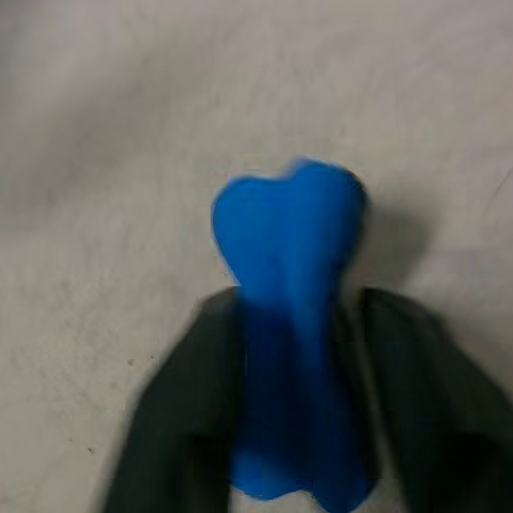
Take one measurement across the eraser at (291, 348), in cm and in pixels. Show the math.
True size: about 6.7 cm
Edge pixels: (288, 171), (295, 490)
Apparent size = sqrt((295 - 288)^2 + (490 - 171)^2) = 319 px
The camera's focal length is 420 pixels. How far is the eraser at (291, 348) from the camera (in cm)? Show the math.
Distance = focal length * true size / apparent size = 420 * 6.7 / 319 = 8.8 cm
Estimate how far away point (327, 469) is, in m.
0.08
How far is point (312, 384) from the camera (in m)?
0.08
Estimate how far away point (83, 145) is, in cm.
15.8
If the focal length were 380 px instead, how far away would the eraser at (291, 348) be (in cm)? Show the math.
Distance = focal length * true size / apparent size = 380 * 6.7 / 319 = 8.0 cm
